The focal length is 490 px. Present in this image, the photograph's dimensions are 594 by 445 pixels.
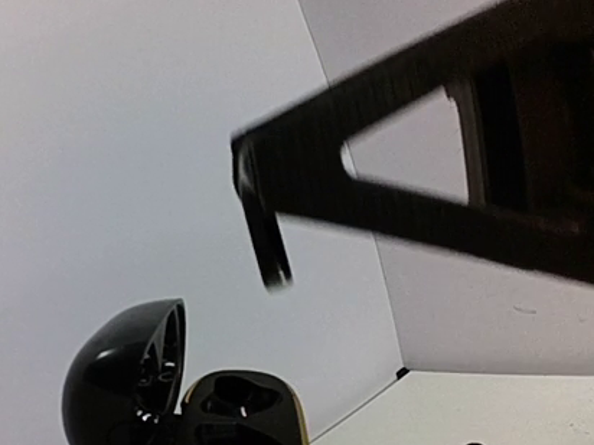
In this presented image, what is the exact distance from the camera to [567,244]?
0.275ft

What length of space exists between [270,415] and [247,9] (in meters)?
0.936

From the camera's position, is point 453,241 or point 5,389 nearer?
point 453,241

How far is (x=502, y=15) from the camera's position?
0.261ft

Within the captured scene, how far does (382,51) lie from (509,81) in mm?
885

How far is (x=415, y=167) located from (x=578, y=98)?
2.848 feet

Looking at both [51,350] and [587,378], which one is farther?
[587,378]

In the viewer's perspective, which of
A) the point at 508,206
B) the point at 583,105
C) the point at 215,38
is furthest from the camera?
the point at 215,38

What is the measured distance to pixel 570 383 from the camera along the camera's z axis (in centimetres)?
70.8

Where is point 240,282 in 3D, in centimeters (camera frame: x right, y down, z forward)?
(-9.1, 9.7, 77.8)

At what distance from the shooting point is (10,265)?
1.770 ft

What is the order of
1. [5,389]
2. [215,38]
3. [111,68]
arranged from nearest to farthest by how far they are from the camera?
[5,389] → [111,68] → [215,38]

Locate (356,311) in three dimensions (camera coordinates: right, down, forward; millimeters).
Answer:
(120, 175, 962)

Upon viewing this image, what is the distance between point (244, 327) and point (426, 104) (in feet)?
1.703

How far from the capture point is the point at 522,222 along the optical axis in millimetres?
86

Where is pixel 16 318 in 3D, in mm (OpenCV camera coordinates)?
(-347, 118, 533)

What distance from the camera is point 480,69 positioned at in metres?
0.082

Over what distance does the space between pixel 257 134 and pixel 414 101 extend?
0.094 feet

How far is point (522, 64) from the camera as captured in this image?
85 millimetres

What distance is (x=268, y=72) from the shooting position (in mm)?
906

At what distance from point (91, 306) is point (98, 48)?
387mm

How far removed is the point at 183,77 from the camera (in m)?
0.771

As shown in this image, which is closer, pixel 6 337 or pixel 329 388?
pixel 6 337
